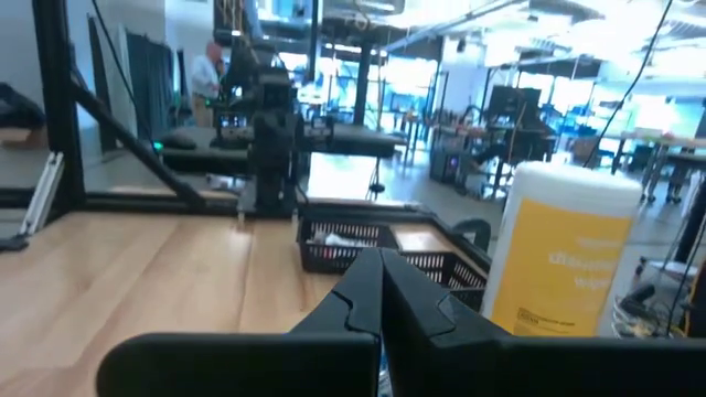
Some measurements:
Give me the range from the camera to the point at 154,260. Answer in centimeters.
51.4 cm, roughly.

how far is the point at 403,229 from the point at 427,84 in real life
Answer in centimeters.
My estimate is 433.3 cm.

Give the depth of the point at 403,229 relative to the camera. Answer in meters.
I'd say 0.766 m.

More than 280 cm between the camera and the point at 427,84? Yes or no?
Yes

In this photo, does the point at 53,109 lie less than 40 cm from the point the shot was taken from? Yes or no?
No

